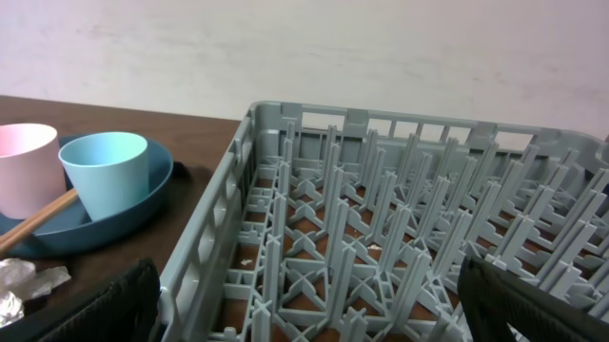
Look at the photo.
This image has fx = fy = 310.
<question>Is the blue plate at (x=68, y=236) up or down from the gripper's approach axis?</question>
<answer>down</answer>
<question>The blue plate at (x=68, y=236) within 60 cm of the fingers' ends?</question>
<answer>yes</answer>
